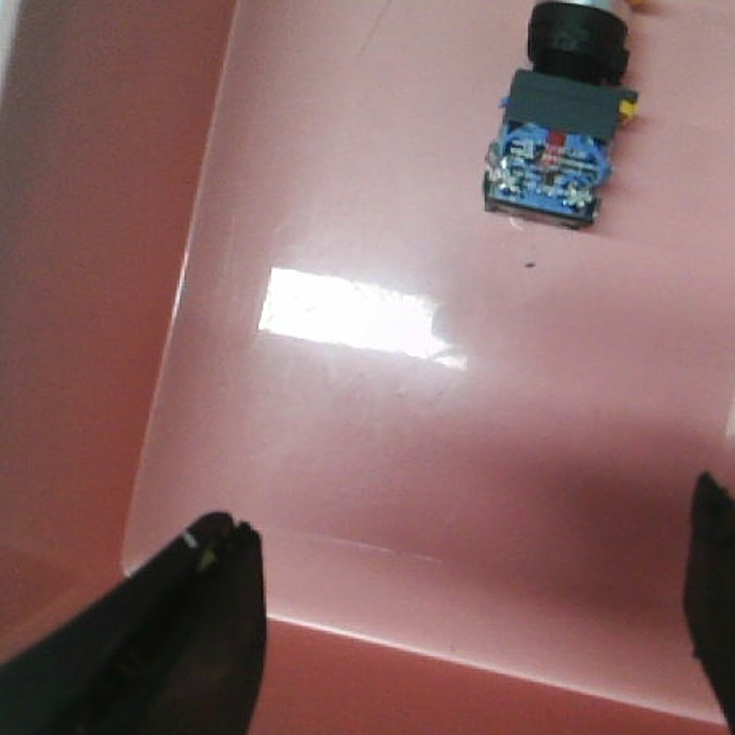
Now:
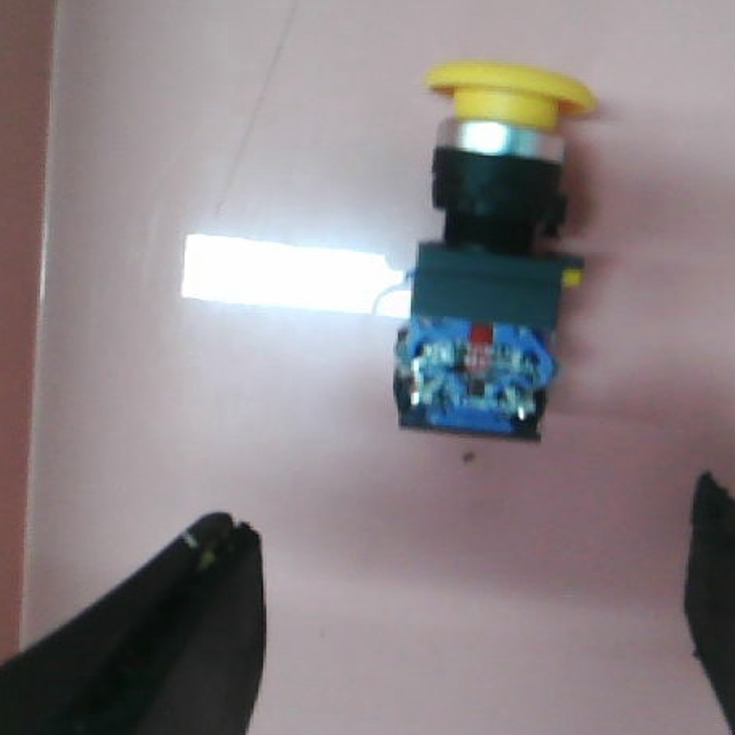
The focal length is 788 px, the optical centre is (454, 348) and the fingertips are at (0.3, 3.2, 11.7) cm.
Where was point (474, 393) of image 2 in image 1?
[546, 183]
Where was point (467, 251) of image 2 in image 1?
[553, 76]
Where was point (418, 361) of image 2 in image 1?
[506, 158]
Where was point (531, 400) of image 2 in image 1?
[589, 193]
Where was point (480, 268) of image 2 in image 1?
[561, 89]
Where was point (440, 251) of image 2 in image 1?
[533, 73]
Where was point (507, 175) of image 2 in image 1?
[588, 21]
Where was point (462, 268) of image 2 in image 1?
[548, 87]
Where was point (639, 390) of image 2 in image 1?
[668, 224]
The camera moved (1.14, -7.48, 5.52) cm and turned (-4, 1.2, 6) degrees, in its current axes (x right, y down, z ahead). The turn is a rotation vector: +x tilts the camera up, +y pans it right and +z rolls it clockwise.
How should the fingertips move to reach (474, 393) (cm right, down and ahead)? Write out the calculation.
Match in image 1: (546, 183)
Lens distortion: small
Without the rotation = (546, 183) rotated by (4, -1.2, -6) degrees = (510, 117)
Parallax in y = 117 - 393 = -276 px
Pixels from centre = 117 - 348 = -231 px
Depth = (focal length × move down - pixels from centre × move ahead) / parallax = (788 × (-7.48) - (-231) × 5.52) / (-276) = (-5894.24 - (-1275.12)) / (-276) = -4619.12 / (-276) = 16.7 cm
Right of the camera = (x - centre x) × depth / focal length = (474 - 454) × 16.7 / 788 = 0.4 cm
Down from the camera = (y - centre y) × depth / focal length = (393 - 348) × 16.7 / 788 = 1.0 cm
From the fingertips = (right, down, depth) - fingertips = (0.4, 1.0, 16.7) - (0.3, 3.2, 11.7) = (0.1, -2.2, 5.0) cm
Would the fingertips close on that exact spot? no
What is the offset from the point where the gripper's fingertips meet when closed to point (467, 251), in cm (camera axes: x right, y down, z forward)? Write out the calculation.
Match in image 1: (553, 76)
Lens distortion: small
Without the rotation = (553, 76) rotated by (4, -1.2, -6) degrees = (506, 5)
Parallax in y = 5 - 251 = -246 px
Pixels from centre = 5 - 348 = -343 px
Depth = (focal length × move down - pixels from centre × move ahead) / parallax = (788 × (-7.48) - (-343) × 5.52) / (-246) = (-5894.24 - (-1893.36)) / (-246) = -4000.88 / (-246) = 16.3 cm
Right of the camera = (x - centre x) × depth / focal length = (467 - 454) × 16.3 / 788 = 0.3 cm
Down from the camera = (y - centre y) × depth / focal length = (251 - 348) × 16.3 / 788 = -2.0 cm
From the fingertips = (right, down, depth) - fingertips = (0.3, -2.0, 16.3) - (0.3, 3.2, 11.7) = (0.0, -5.2, 4.6) cm
Would the fingertips close on that exact spot? no
